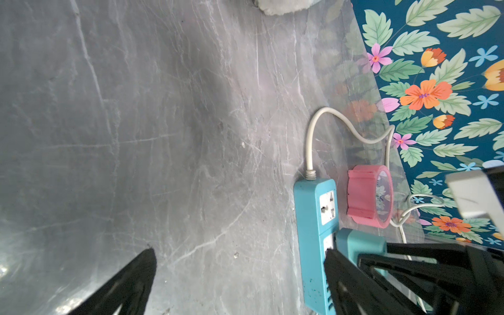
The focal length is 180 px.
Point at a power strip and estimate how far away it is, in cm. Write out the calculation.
Position in the image: (315, 201)
Endpoints: (299, 249), (334, 245)
Span in the image = √((334 − 299)² + (249 − 245)²) = 35 px
Physical span ≈ 4.3 cm
Depth = focal length × physical span ÷ span in the image = 180 × 4.3 ÷ 35 = 22.1 cm
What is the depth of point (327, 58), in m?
0.30
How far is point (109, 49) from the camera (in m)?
0.12
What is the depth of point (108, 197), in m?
0.12
